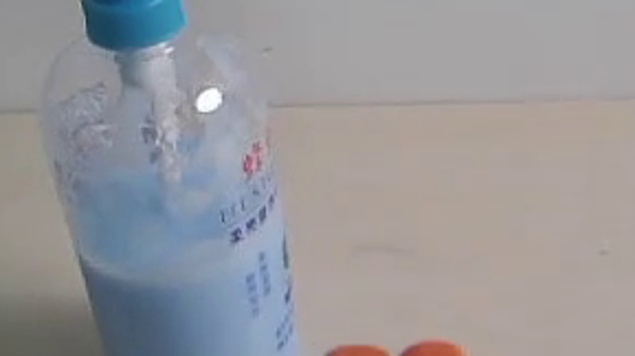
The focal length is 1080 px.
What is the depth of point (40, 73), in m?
0.71
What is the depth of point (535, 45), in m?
0.67
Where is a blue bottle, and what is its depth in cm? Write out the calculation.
Position in the image: (176, 231)
Endpoints: (46, 155), (265, 119)
Apparent size = √((265 - 46)² + (155 - 119)²) = 222 px
Real size ≈ 8.6 cm
Depth = focal length × real size / apparent size = 1080 × 8.6 / 222 = 41.8 cm
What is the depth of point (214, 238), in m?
0.42
